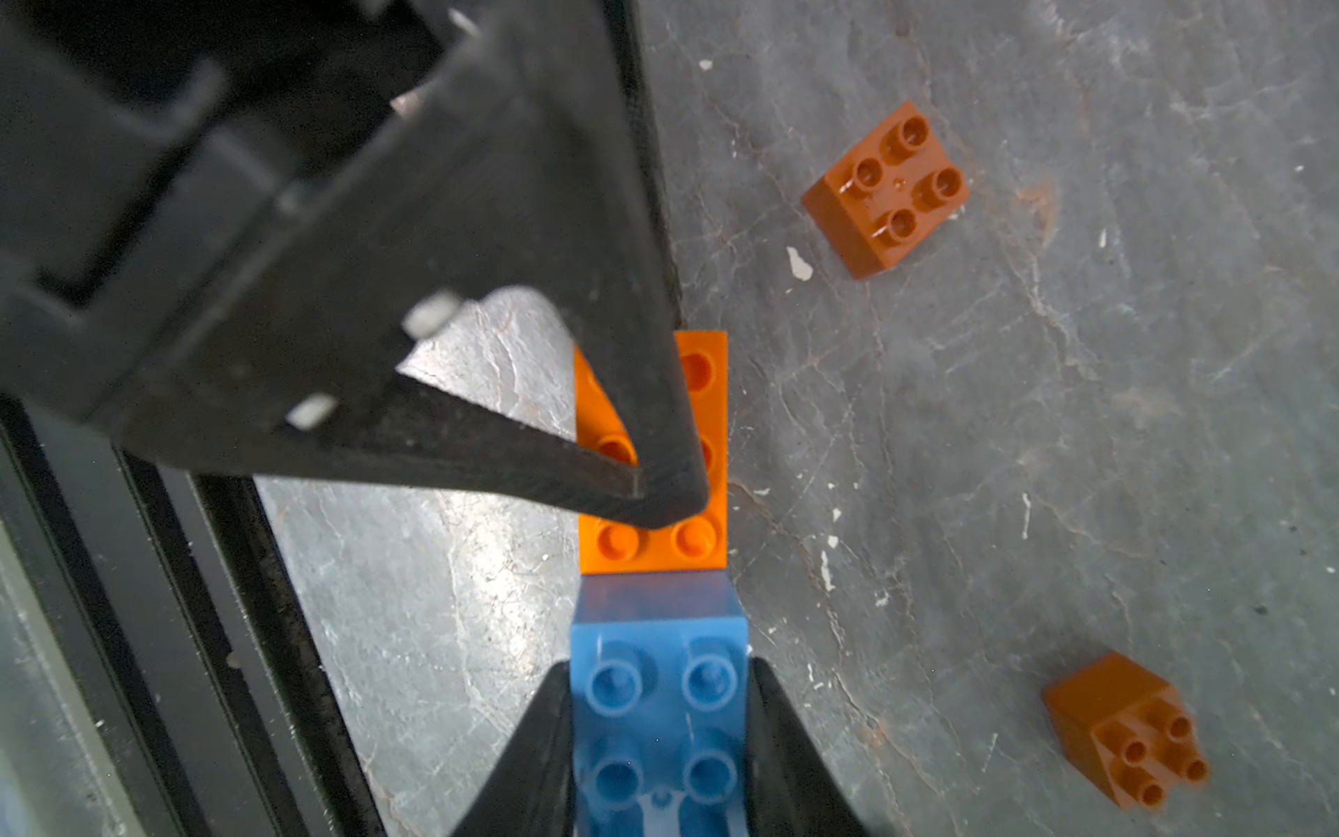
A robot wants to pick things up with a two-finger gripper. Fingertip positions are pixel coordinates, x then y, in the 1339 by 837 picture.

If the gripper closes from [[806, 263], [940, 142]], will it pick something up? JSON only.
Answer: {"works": true}

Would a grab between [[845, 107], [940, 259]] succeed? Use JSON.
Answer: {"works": true}

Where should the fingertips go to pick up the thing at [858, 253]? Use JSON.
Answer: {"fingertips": [[803, 271], [939, 127]]}

